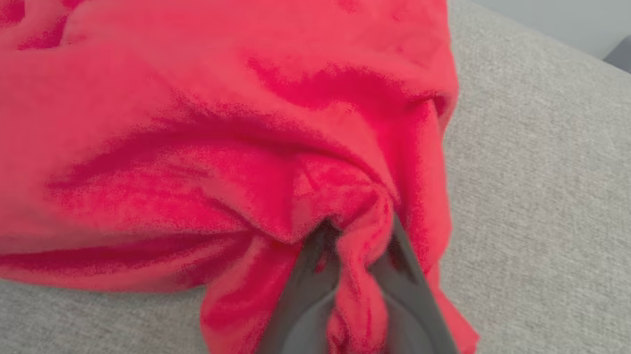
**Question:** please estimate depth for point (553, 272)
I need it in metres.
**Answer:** 0.177 metres.

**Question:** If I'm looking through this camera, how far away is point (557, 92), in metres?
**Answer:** 0.243 metres.

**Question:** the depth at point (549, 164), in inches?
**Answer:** 8.2 inches.

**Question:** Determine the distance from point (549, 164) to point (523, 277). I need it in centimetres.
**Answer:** 6.7 centimetres.

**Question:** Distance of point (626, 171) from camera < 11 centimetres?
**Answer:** No.

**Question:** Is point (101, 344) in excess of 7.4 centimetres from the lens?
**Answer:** Yes.

